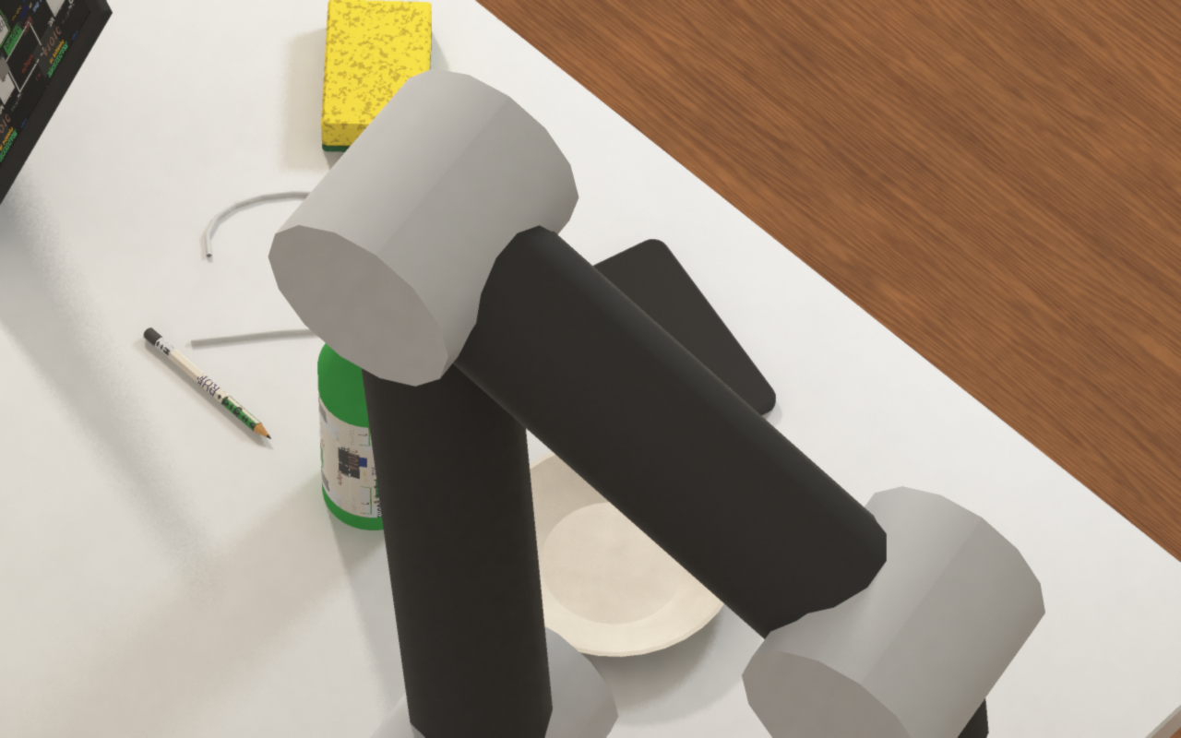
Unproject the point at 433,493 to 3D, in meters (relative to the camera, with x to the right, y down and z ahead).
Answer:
(-0.081, 0.064, 2.597)

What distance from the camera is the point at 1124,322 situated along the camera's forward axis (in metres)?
3.95

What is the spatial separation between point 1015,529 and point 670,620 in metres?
0.23

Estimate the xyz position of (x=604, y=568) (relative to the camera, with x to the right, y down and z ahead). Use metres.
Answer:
(0.009, 0.121, 3.080)

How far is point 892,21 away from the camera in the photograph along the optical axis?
161.92 inches

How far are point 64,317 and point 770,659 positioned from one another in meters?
0.84

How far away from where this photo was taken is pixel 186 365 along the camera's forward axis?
124.12 inches

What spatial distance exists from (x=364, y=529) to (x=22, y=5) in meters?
0.39

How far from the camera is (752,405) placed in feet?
10.32

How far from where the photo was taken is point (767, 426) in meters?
2.49

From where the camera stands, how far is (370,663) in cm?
304.3

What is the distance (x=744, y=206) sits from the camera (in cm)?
400.5

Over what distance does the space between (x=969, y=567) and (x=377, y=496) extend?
0.67m

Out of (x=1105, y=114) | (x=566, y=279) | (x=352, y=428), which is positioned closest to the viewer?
(x=566, y=279)

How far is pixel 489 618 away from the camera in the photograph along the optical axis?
2.69 metres

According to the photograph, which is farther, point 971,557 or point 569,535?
point 569,535

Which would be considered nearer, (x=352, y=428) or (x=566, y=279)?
(x=566, y=279)
